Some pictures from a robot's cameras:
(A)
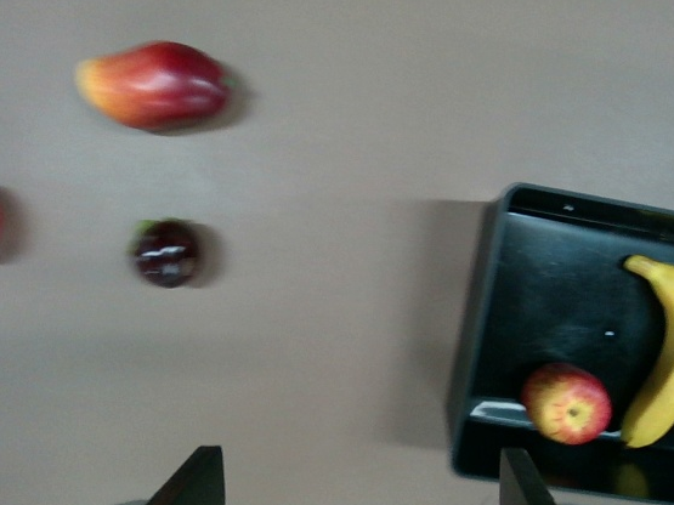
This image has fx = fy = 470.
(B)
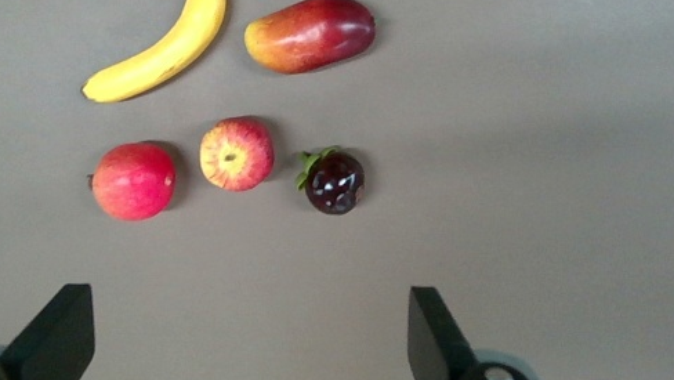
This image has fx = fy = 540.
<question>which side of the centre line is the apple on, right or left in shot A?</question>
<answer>right</answer>
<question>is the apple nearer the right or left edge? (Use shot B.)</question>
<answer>left</answer>
